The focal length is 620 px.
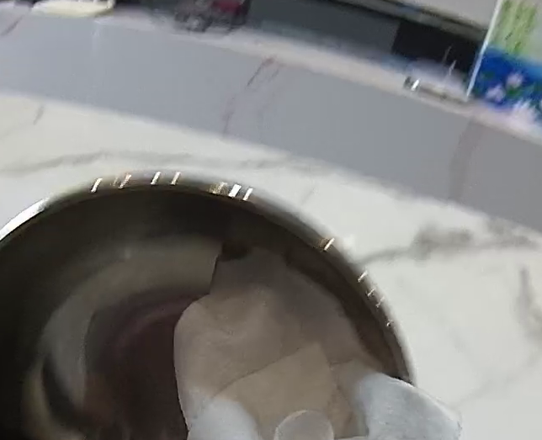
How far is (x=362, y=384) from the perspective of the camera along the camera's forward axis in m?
0.13

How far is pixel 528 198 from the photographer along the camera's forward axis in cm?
139.7

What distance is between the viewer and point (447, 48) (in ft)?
5.33

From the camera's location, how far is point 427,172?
1.44 metres

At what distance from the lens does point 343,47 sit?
5.460ft

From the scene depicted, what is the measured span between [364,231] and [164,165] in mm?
159

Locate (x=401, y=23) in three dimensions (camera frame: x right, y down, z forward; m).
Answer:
(0.339, -0.536, 1.617)

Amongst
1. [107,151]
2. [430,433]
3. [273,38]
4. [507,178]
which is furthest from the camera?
[273,38]

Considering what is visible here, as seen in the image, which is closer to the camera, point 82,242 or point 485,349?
point 82,242

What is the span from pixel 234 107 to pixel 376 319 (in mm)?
1388

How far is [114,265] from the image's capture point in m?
0.14

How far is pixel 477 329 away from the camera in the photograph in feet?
1.19

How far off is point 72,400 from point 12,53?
1.62 metres

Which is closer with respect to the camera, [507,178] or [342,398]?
[342,398]

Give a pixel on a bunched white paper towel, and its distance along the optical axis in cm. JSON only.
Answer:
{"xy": [262, 363], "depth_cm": 13.9}

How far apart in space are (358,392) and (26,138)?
1.397ft

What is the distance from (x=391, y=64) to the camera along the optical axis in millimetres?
1631

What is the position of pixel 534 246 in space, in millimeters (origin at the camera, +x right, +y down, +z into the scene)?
(223, 16, 504)
